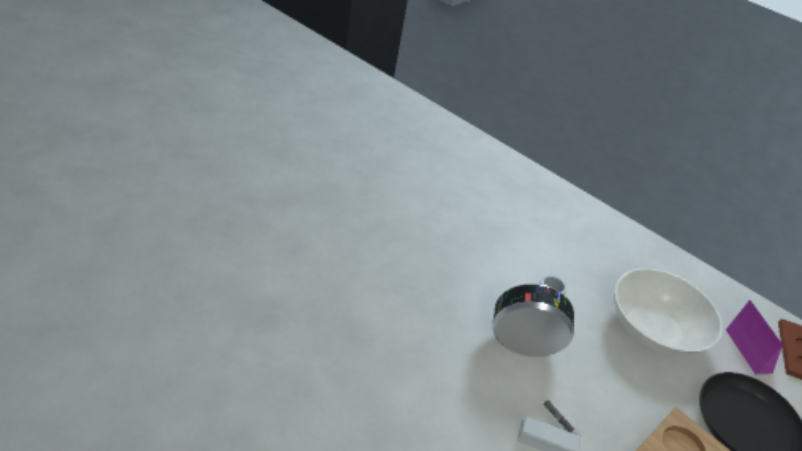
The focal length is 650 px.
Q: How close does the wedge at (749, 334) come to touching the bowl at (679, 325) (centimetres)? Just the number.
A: 4
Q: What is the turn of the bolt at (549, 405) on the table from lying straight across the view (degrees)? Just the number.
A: 55
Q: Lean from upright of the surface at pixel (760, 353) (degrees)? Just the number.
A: 0
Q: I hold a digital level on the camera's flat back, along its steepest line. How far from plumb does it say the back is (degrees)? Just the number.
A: 41
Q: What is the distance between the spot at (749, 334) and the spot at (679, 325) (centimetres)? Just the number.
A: 8
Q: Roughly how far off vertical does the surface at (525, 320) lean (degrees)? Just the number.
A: 0
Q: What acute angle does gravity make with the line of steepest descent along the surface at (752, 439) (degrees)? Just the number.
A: 90
